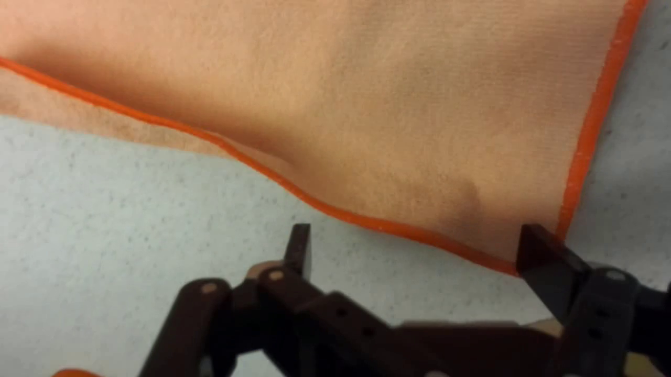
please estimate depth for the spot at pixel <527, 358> Roughly 85 mm
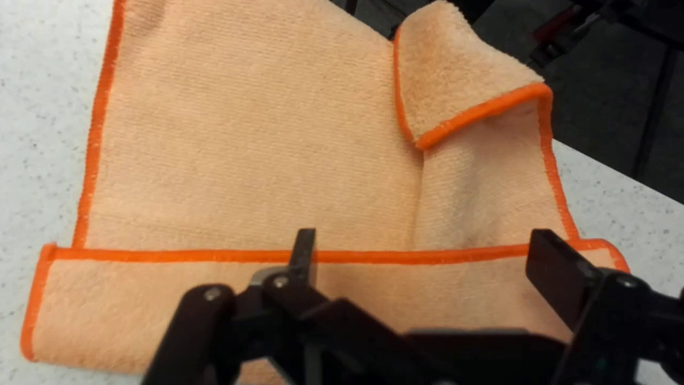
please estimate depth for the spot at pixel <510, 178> Roughly 201 mm
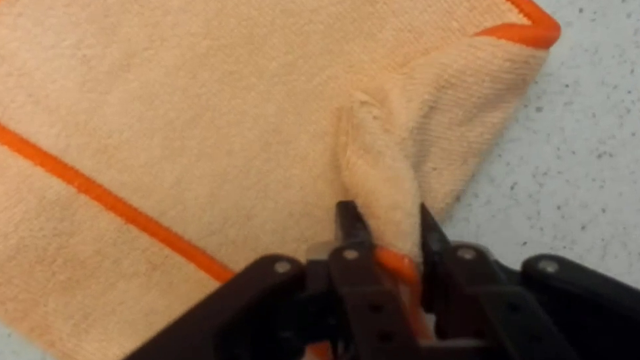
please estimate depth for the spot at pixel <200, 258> Roughly 182 mm
